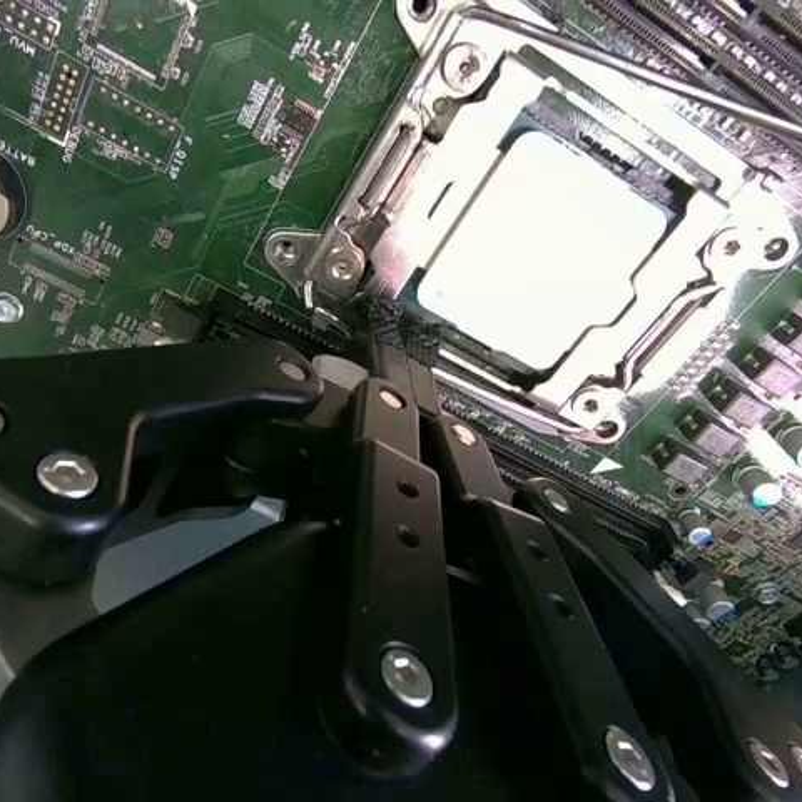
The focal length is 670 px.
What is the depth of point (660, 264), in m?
0.143
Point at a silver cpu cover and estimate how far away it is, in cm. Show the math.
Location: (593, 274)
Opposite edges: (454, 383), (624, 78)
Apparent span = sqrt((624 - 454)^2 + (383 - 78)^2) = 349 px
Physical span: about 7.3 cm
Depth = focal length * physical span / apparent span = 670 * 7.3 / 349 = 14.0 cm
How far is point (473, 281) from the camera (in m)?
0.144
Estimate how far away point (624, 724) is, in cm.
6.8
